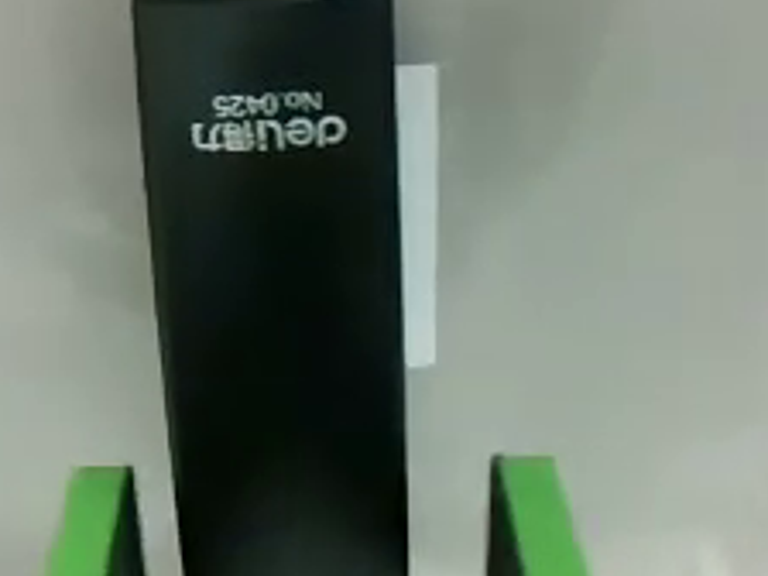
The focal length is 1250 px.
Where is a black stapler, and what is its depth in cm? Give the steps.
Location: (276, 365)
Endpoints: (162, 363), (401, 352)
Apparent size = sqrt((401 - 162)^2 + (363 - 352)^2) = 239 px
Real size: about 2.6 cm
Distance = focal length * real size / apparent size = 1250 * 2.6 / 239 = 13.6 cm
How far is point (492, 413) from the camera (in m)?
0.20
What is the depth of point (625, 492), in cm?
20.4
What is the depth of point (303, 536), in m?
0.14
